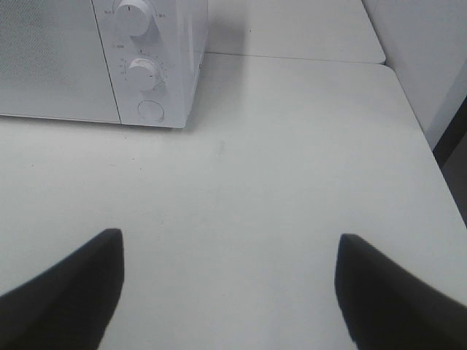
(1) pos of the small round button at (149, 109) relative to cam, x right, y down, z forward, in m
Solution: (-0.114, -0.071, 0.495)
